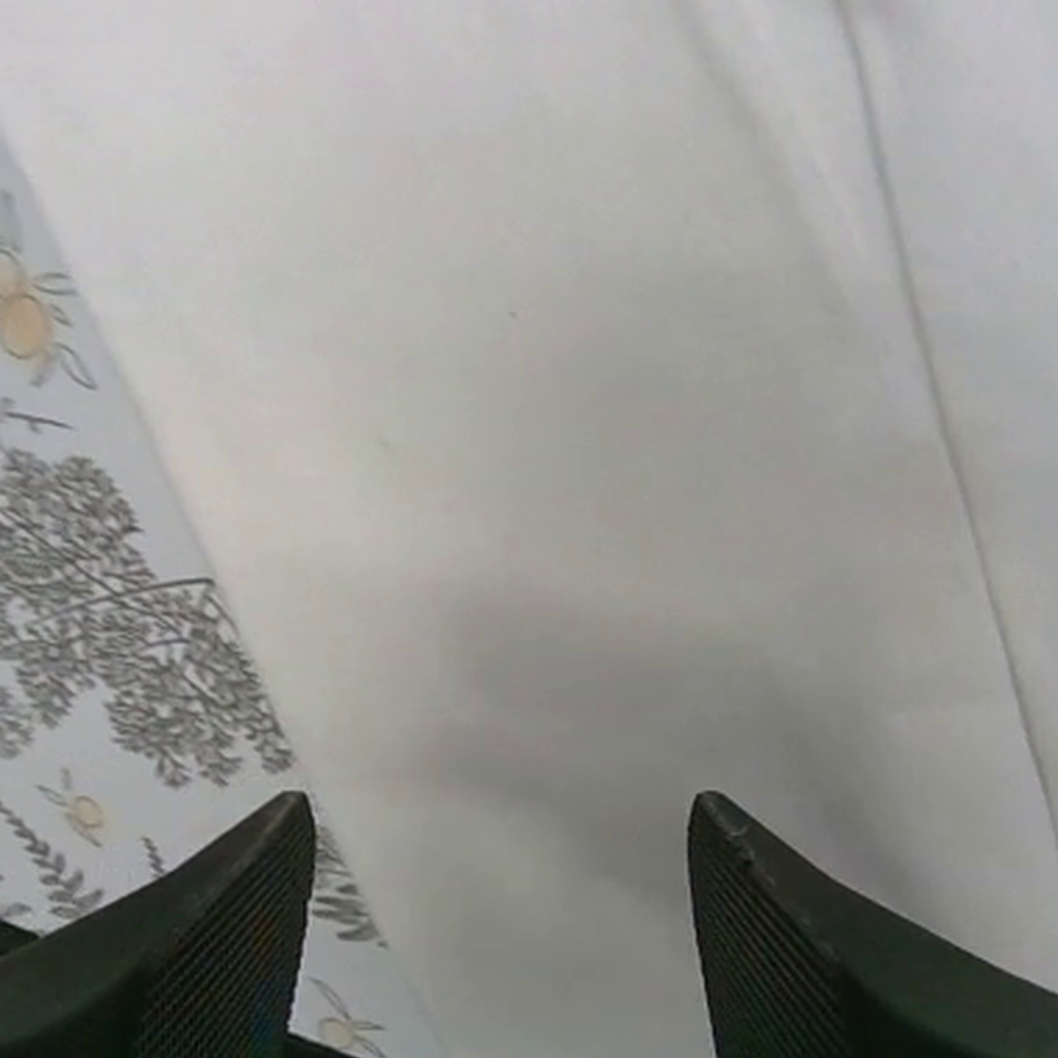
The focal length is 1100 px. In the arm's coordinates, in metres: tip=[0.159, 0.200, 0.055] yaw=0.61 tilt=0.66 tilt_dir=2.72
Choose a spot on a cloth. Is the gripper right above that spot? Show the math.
Cloth: at (831, 419)
Where the gripper would land: (594, 717)
Error right in the picture ≈ 0.035 m
Error up in the picture ≈ 0.051 m
Picture right, in the arm's axes = (cos(yaw), sin(yaw)) = (cos(0.61), sin(0.61)) = (0.820, 0.573)
Picture up, in the arm's axes = (-sin(yaw), cos(yaw)) = (-0.573, 0.820)
Move = error right * picture right + error up * picture up = 0.035 * (0.820, 0.573) + 0.051 * (-0.573, 0.820) = (-0.001, 0.062) m
New position = tip + move = (0.159, 0.200) + (-0.001, 0.062) = (0.158, 0.262) m
Length of the move = sqrt((-0.001)^2 + 0.062^2) = 0.062 m
Lined up (within 0.02 m)? 0.062 >= 0.02, so no
